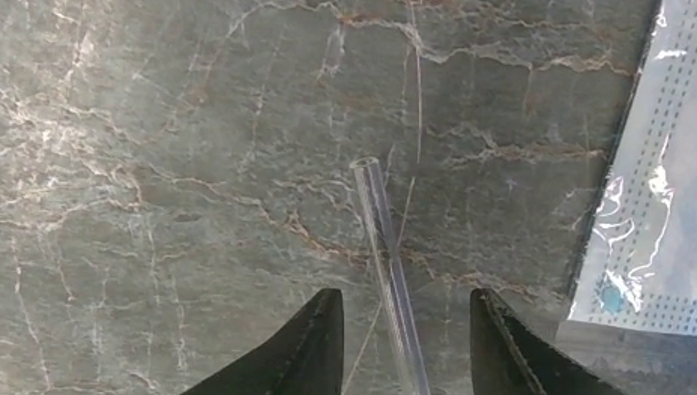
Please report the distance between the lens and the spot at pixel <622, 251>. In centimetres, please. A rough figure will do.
16 cm
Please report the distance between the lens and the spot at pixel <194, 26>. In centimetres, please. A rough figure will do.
14 cm
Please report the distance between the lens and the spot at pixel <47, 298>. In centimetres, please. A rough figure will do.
17 cm
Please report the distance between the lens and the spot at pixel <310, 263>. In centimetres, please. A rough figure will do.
16 cm
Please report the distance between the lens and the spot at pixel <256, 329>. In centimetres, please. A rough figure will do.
17 cm
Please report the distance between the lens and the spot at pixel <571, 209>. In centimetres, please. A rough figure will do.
16 cm
